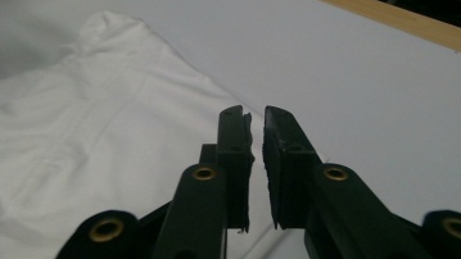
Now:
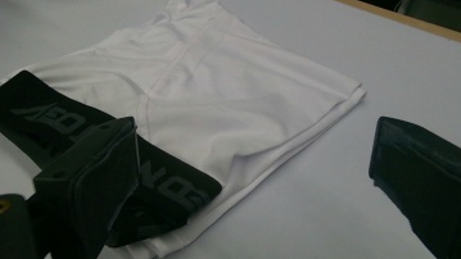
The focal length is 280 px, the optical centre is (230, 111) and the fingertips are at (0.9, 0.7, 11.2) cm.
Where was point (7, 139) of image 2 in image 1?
out of view
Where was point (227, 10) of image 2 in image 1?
[157, 36]
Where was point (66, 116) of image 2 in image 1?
out of view
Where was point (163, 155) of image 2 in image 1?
out of view
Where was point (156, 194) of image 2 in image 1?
out of view
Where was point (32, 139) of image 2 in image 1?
out of view
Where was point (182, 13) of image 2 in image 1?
[97, 43]
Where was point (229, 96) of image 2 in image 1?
[130, 198]
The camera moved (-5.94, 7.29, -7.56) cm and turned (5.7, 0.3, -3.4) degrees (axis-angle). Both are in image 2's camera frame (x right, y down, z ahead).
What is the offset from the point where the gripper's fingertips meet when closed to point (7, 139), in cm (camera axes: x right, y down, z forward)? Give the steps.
Match in image 1: out of view, so can't triangulate
Depth by eye ≈ 18.1 cm
Right of the camera ≈ -14.6 cm
Down from the camera ≈ 1.8 cm
Offset = (right, down, depth) - fingertips = (-14.6, 1.8, 18.1) - (0.9, 0.7, 11.2) = (-15.5, 1.1, 6.9) cm
Between the fingers? no
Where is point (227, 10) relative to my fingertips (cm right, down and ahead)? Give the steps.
Match in image 1: (157, 36)
Lens distortion: small
Corrected for the turn = (157, 36) rotated by (-5.7, -0.3, 3.4) degrees = (161, 61)
Shift in x = 161 - 227 = -66 px
Pixels from centre = 161 - 230 = -69 px
Depth = (focal length · move right - pixels from centre · move ahead) / shift = (280 · (-5.94) - (-69) · (-7.56)) / (-66) = (-1663.2 - 521.64) / (-66) = -2184.84 / (-66) = 33.1 cm
Right of the camera = (x - centre x) · depth / focal length = (227 - 230) · 33.1 / 280 = -0.4 cm
Down from the camera = (y - centre y) · depth / focal length = (10 - 111) · 33.1 / 280 = -11.9 cm
Offset = (right, down, depth) - fingertips = (-0.4, -11.9, 33.1) - (0.9, 0.7, 11.2) = (-1.3, -12.6, 21.9) cm
Between the fingers? no
